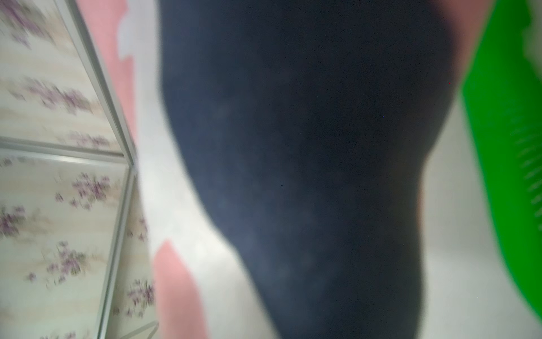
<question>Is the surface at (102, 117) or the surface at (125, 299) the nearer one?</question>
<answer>The surface at (102, 117)</answer>
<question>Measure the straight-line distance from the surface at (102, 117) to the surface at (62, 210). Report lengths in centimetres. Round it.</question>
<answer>37 cm</answer>
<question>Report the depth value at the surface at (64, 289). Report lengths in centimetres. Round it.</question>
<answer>59 cm</answer>
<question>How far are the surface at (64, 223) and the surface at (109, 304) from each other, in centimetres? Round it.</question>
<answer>28 cm</answer>
